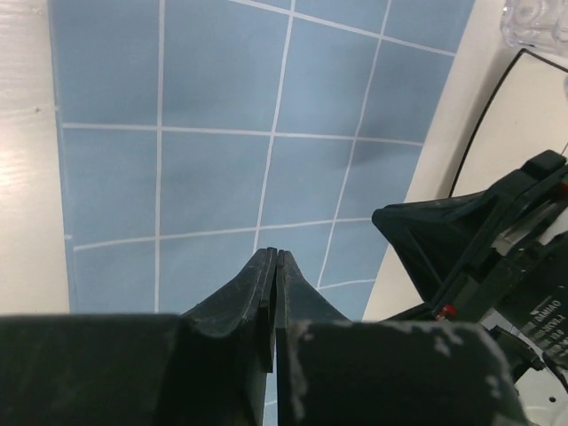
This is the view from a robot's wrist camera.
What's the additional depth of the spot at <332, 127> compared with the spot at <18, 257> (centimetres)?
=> 6.9 centimetres
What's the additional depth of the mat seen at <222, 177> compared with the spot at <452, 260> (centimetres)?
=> 6.1 centimetres
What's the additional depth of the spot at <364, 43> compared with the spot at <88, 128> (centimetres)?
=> 6.0 centimetres
